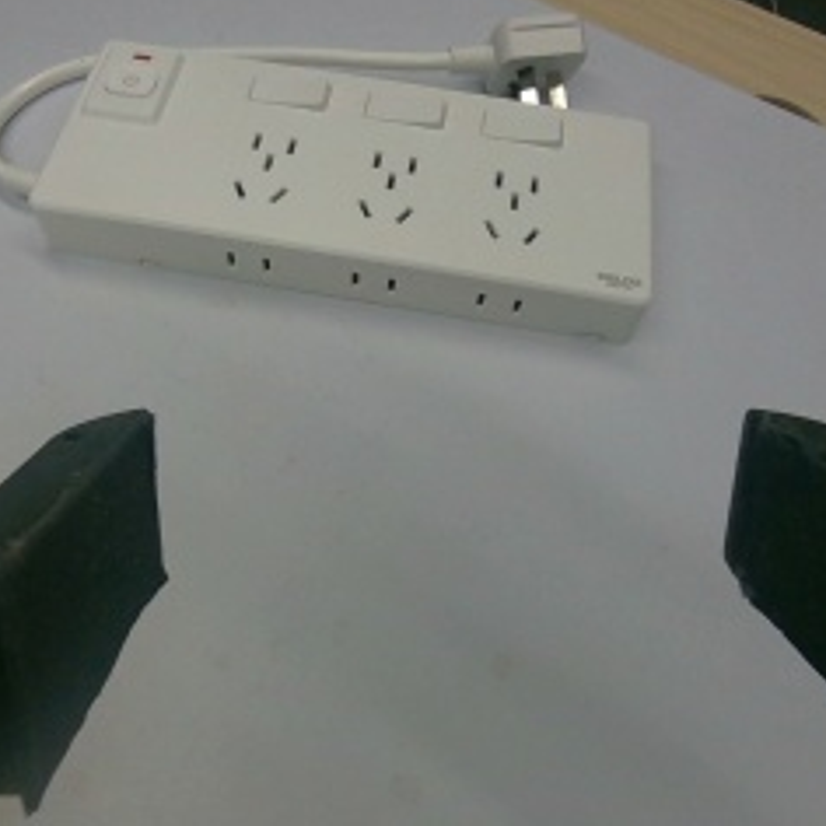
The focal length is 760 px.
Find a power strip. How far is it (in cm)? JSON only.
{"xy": [397, 194], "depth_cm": 26.5}
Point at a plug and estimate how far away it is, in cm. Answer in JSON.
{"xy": [537, 43], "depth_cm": 29.1}
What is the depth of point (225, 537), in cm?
23.2
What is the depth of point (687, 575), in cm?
23.3
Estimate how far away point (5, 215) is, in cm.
28.3
